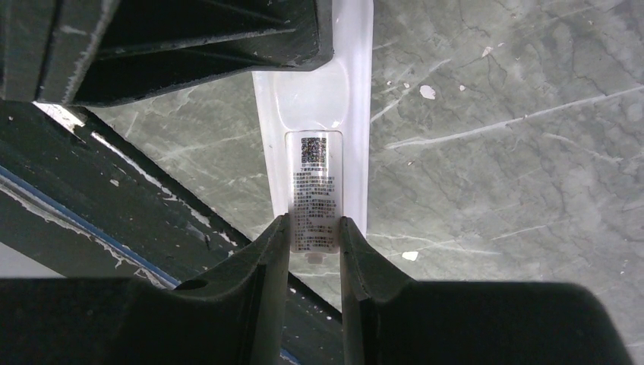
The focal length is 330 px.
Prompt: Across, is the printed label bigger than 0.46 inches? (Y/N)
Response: Y

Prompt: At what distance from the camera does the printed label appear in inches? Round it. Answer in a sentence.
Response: The range from the camera to the printed label is 6 inches.

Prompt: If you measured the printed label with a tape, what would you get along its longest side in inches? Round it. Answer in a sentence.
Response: In real life, the printed label is about 2 inches long.

